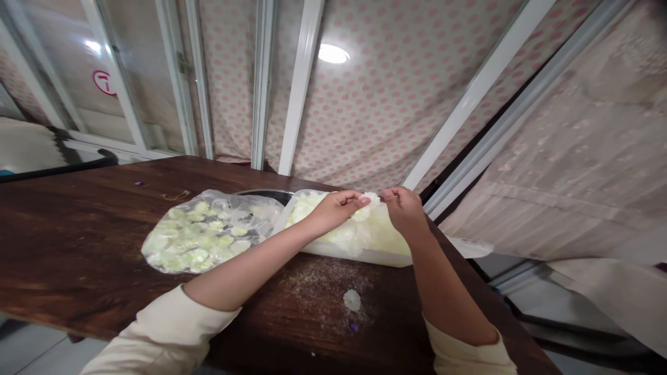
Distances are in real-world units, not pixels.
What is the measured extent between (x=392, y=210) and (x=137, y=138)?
1.271 metres

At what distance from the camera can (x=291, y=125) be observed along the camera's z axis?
679mm

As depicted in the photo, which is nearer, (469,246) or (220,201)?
(220,201)

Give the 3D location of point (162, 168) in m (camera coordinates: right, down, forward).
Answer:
(-0.634, -0.101, 0.627)

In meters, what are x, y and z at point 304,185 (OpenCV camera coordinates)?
(-0.112, -0.013, 0.799)

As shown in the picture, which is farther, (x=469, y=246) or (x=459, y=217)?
(x=459, y=217)

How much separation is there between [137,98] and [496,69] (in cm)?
144.1

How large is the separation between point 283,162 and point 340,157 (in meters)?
0.274

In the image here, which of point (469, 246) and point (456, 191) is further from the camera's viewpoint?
point (456, 191)

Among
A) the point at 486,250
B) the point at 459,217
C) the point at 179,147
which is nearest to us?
the point at 486,250

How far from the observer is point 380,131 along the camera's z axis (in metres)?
0.703

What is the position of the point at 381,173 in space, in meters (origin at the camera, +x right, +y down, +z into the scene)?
(0.270, -0.094, 0.813)

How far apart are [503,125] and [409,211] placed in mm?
707

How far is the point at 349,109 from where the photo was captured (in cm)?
67.5

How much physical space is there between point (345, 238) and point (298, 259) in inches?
5.08

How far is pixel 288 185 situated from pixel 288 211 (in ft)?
1.425

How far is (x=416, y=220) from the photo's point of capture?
25.6 cm

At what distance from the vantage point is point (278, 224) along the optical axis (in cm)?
36.9

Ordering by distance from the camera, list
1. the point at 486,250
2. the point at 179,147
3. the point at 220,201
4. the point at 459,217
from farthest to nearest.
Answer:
the point at 179,147 > the point at 459,217 > the point at 486,250 > the point at 220,201

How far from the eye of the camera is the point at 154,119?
834 mm

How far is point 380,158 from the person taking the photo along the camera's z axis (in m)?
0.788

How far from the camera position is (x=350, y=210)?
238 millimetres

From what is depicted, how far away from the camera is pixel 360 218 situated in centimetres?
25.4
